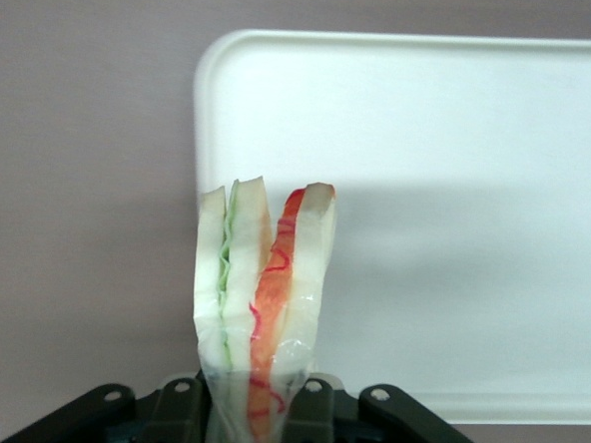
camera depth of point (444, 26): 23.6 centimeters
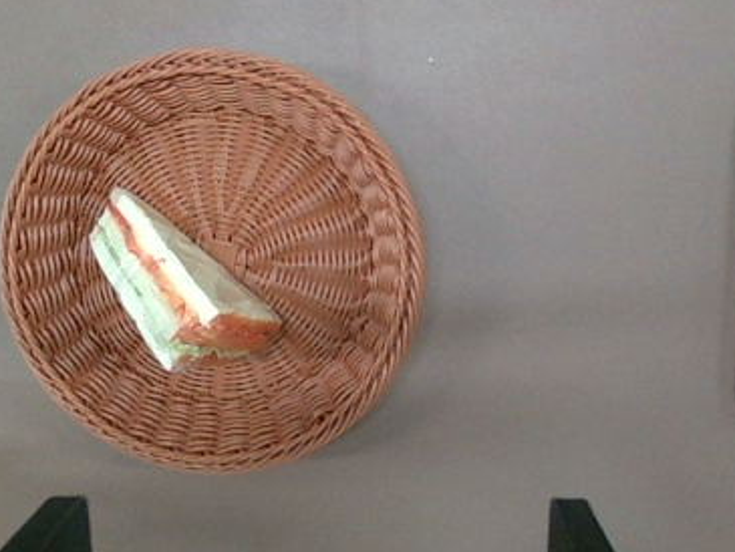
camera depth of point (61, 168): 54.4 centimeters
